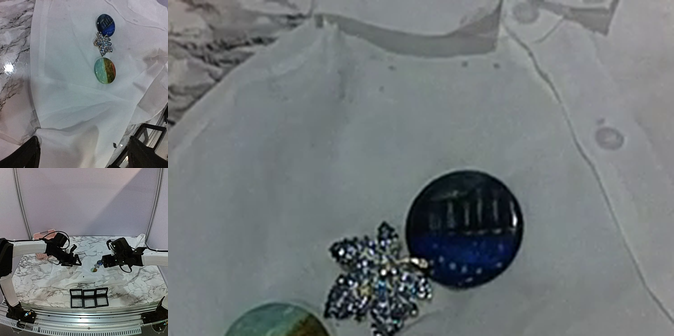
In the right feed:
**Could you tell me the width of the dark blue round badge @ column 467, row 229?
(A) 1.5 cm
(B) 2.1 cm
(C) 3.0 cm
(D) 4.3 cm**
(D)

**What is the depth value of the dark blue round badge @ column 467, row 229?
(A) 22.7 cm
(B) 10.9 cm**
(A)

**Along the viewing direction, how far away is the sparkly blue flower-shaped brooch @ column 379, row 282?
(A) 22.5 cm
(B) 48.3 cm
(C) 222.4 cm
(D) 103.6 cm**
(A)

